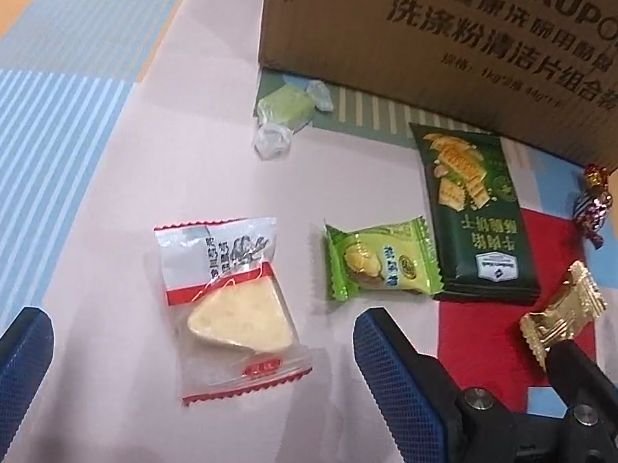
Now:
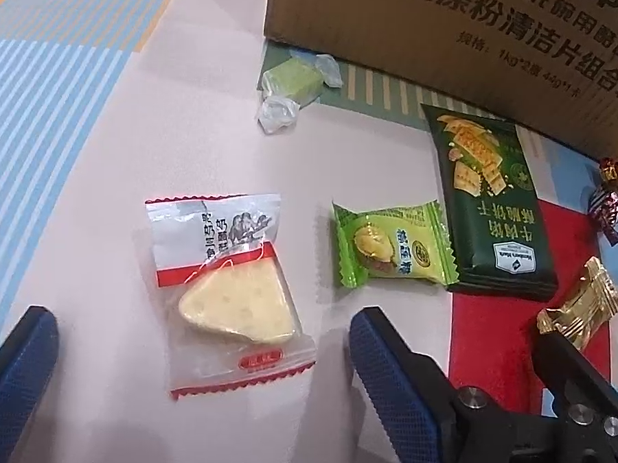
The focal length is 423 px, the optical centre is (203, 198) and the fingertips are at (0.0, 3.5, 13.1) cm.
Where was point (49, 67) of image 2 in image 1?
[56, 98]
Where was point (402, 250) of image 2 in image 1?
[389, 265]
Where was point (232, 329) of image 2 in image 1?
[236, 341]
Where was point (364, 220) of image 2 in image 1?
[354, 238]
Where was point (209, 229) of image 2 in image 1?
[213, 252]
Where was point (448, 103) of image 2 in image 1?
[435, 121]
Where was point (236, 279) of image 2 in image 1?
[238, 296]
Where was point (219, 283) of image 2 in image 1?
[223, 300]
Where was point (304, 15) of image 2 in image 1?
[295, 43]
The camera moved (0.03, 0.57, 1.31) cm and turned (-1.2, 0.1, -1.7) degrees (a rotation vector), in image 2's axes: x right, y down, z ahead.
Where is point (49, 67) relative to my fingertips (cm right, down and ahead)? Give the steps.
Same point in image 1: (56, 98)
Lens distortion: too large to triangulate
Depth ≈ 18.1 cm
Right of the camera ≈ -7.2 cm
Down from the camera ≈ -6.1 cm
Offset = (right, down, depth) - fingertips = (-7.2, -6.1, 18.1) - (0.0, 3.5, 13.1) = (-7.2, -9.6, 5.0) cm
Is that point where the fingertips would close? no
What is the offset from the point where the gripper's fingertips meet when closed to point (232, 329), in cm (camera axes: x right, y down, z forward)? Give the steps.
Same point in image 1: (236, 341)
Lens distortion: small
With the camera's turn undone = (236, 341) rotated by (1.2, -0.1, 1.7) degrees = (231, 332)
Parallax in y = 332 - 329 = 3 px, too small to triangulate
Depth ≈ 11.5 cm
Right of the camera = (x - centre x) × depth / focal length = (232 - 203) × 11.5 / 423 = 0.8 cm
Down from the camera = (y - centre y) × depth / focal length = (329 - 198) × 11.5 / 423 = 3.6 cm
Offset = (right, down, depth) - fingertips = (0.8, 3.6, 11.5) - (0.0, 3.5, 13.1) = (0.8, 0.1, -1.6) cm
Is that point where the fingertips would close? yes
